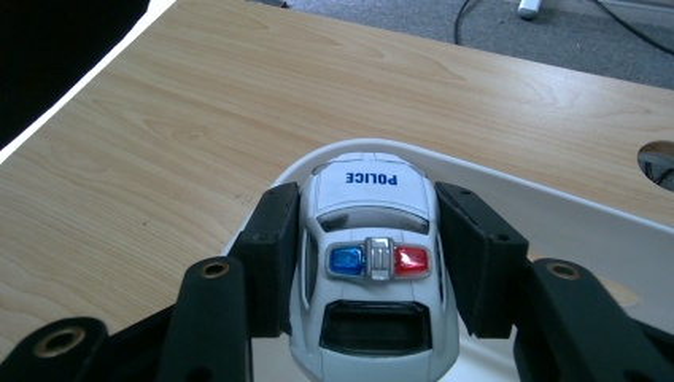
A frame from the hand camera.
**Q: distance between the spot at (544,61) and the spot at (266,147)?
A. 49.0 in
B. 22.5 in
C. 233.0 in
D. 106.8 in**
A

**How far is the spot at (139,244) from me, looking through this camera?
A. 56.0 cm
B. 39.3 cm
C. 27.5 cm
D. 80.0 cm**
C

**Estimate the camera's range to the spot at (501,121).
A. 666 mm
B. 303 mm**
B

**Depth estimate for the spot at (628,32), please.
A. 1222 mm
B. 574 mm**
A

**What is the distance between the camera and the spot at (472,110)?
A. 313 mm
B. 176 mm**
A

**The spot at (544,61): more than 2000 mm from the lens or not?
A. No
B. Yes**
A

